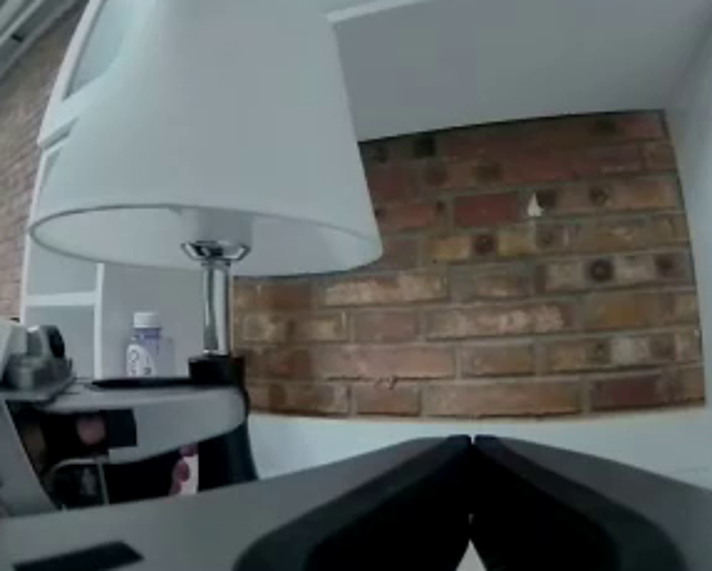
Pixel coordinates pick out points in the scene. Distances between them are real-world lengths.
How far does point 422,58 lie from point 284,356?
524 millimetres

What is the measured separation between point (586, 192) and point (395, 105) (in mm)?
308

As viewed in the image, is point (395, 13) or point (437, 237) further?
point (437, 237)

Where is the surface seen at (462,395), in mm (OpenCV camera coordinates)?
(152, 168, 534)

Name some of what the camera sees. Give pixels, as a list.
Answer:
- lamp [209,140]

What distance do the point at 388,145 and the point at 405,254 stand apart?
19.7 centimetres

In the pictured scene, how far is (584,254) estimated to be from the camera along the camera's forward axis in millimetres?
467

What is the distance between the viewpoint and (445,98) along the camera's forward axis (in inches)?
17.34

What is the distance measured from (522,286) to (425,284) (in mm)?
150

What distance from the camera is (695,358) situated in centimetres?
37.8

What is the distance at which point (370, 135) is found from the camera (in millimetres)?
561

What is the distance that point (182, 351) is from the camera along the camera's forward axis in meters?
0.532

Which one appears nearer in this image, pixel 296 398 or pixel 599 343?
pixel 599 343

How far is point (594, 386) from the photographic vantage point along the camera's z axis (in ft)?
1.465

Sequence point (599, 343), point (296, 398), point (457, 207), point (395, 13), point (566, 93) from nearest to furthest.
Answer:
point (395, 13)
point (566, 93)
point (599, 343)
point (457, 207)
point (296, 398)

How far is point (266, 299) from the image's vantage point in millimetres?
711

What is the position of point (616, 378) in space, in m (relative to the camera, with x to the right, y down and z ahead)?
(0.356, 0.140, 0.432)

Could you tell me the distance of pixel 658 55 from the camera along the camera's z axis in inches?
11.02
